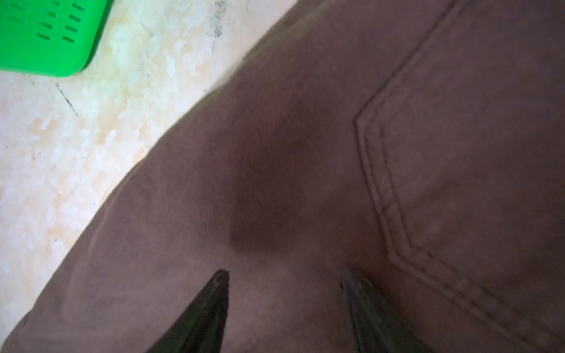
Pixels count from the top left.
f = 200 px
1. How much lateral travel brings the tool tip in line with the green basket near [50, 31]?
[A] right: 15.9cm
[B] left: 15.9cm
[B] left: 15.9cm
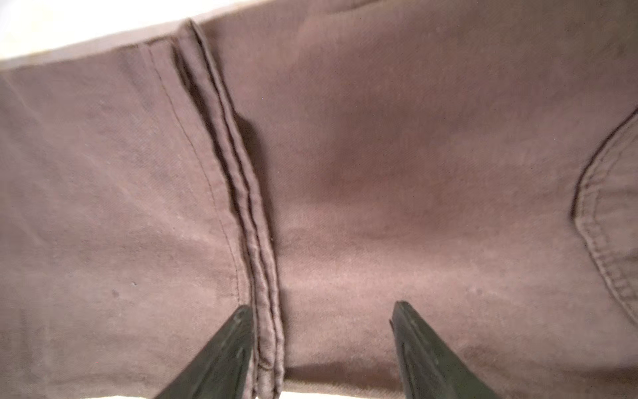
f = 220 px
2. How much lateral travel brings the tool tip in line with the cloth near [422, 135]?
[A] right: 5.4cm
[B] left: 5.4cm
[A] right: 5.4cm
